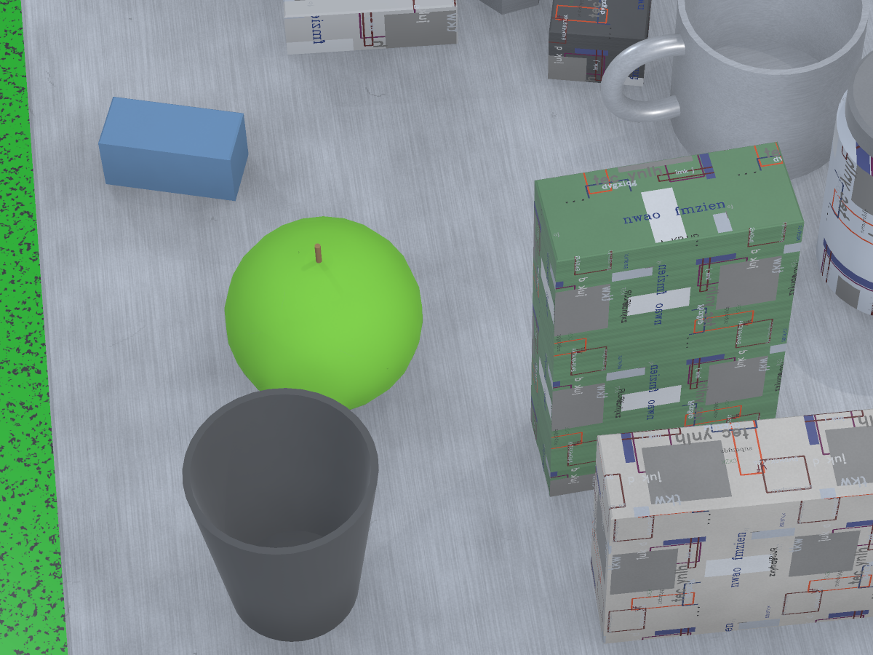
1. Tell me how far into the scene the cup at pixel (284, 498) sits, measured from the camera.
about 1.14 m
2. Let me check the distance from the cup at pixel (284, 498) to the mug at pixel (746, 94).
about 0.27 m
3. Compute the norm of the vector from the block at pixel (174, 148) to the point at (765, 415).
about 0.29 m
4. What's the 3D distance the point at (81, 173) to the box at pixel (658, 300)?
about 0.33 m
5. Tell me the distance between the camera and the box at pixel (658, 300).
about 1.06 m
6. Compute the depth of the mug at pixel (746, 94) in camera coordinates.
about 1.21 m
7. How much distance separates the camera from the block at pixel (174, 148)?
about 1.24 m
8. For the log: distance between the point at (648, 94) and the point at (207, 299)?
about 0.23 m
